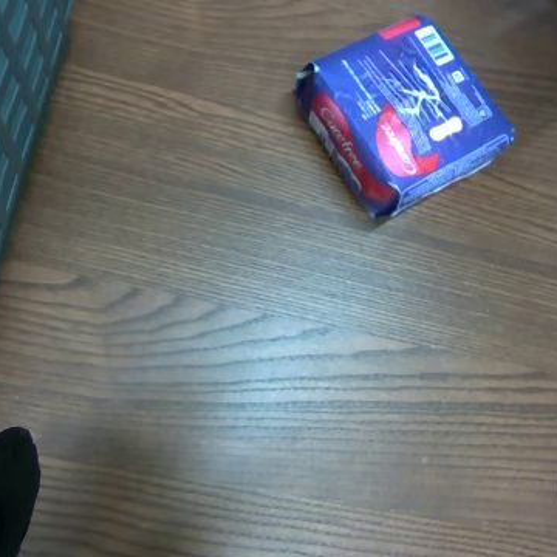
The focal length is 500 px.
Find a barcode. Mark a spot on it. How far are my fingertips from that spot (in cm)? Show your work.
Where the fingertips would meet: at (288, 457), depth: about 9.5 cm
Barcode: at (426, 33), depth: about 38.4 cm
Forward = object depth - fingertip depth = 38.4 - 9.5 = 28.9 cm
Right of the fingertips: about 10.3 cm
Down from the fingertips: about -22.3 cm
Straight-line distance = sqrt(forward^2 + right^2 + down^2) = sqrt(28.9^2 + 10.3^2 + (-22.3)^2) = 37.9 cm
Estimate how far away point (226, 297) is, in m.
0.367
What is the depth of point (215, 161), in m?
0.390
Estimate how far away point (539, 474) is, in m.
0.377
